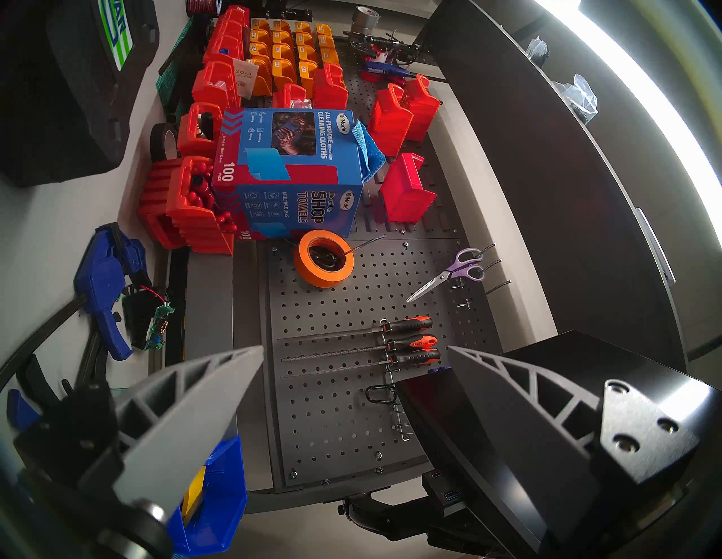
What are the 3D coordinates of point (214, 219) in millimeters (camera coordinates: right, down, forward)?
(-216, -87, 403)

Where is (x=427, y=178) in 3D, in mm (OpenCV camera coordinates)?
(201, -275, 753)

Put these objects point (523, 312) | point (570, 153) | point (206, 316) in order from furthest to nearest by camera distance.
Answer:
point (523, 312) → point (570, 153) → point (206, 316)

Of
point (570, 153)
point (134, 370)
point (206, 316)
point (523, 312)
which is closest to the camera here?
point (134, 370)

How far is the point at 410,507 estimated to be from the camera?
0.984 ft

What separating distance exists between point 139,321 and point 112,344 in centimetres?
9.7

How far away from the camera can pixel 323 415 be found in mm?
472

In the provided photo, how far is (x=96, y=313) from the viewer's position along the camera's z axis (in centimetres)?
27.3

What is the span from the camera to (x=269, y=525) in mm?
492

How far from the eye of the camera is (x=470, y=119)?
85.6 centimetres

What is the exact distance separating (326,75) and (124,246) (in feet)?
1.824

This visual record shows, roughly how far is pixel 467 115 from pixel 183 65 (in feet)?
2.874

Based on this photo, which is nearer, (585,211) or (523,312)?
(585,211)

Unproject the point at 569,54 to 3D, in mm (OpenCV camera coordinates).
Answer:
(821, -857, 798)

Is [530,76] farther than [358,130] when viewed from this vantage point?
Yes

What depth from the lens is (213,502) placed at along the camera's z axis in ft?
1.141

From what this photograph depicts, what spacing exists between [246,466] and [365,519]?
22.8cm

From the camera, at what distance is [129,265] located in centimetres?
35.5

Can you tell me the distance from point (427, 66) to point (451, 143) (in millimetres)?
578

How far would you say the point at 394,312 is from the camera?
58.0 centimetres

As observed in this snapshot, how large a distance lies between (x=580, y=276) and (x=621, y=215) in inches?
6.23

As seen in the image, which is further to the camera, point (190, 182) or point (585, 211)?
point (585, 211)

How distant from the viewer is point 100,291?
279 mm
